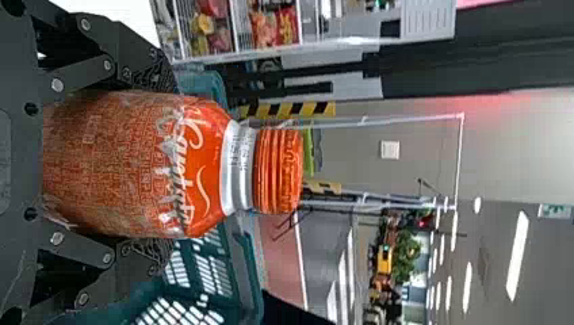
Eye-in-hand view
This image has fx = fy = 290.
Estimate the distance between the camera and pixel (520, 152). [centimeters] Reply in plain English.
The camera sees pixel (520, 152) at a depth of 178 cm.
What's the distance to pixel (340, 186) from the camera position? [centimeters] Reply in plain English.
From where the picture was taken, pixel (340, 186) is about 232 cm away.
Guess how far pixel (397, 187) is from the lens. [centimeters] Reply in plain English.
The scene depth at pixel (397, 187) is 214 cm.
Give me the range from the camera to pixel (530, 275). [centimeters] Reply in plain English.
The estimated depth of pixel (530, 275) from the camera is 338 cm.
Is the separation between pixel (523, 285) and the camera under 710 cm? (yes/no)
Yes
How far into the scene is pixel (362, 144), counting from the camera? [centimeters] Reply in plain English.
Pixel (362, 144) is at a depth of 215 cm.
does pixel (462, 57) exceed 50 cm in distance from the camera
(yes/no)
Yes
